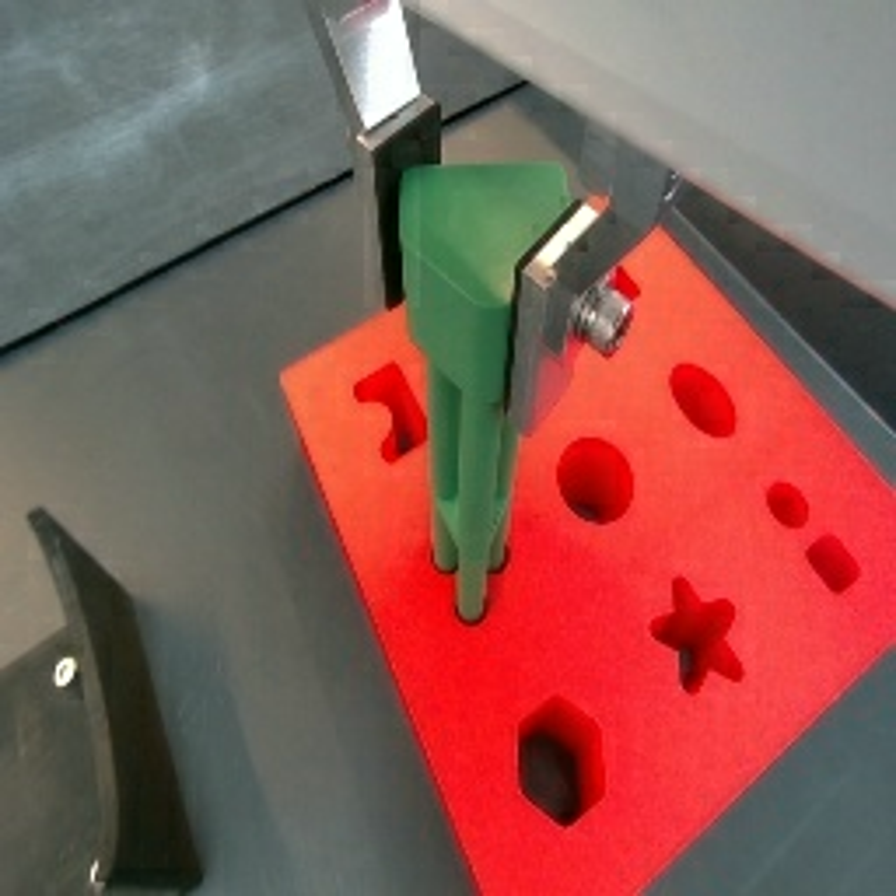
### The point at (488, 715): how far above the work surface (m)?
0.050 meters

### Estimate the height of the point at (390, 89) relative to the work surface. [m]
0.199 meters

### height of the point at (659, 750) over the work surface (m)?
0.050 meters

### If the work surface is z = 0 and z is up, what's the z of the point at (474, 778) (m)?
0.050 meters

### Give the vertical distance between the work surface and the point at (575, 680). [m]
0.049 meters

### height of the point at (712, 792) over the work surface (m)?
0.049 meters

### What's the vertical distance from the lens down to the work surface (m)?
0.272 meters

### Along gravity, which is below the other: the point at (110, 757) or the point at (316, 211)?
The point at (316, 211)

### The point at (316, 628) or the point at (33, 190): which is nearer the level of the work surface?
The point at (316, 628)

